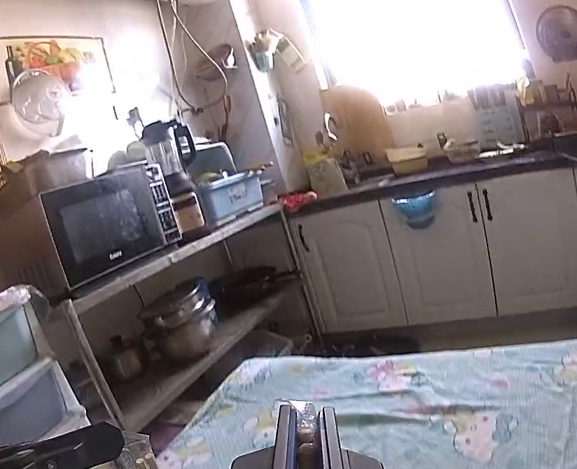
Prompt: Tell me the distance between the camera and pixel column 414, row 173. Give it in meters. No need to be exact.
Response: 1.9

Prompt: Depth reading at pixel column 484, row 290? Give it in meters. No need to be exact.
Response: 1.7

Prompt: Report the point-to-point distance between the microwave located at column 100, row 226 and pixel column 283, row 258. Give it in meters. No need to be exact.
Response: 1.0

Prompt: Ranking the microwave located at column 100, row 226 and pixel column 294, row 94 by distance from the camera, which comes out farther?
Response: pixel column 294, row 94

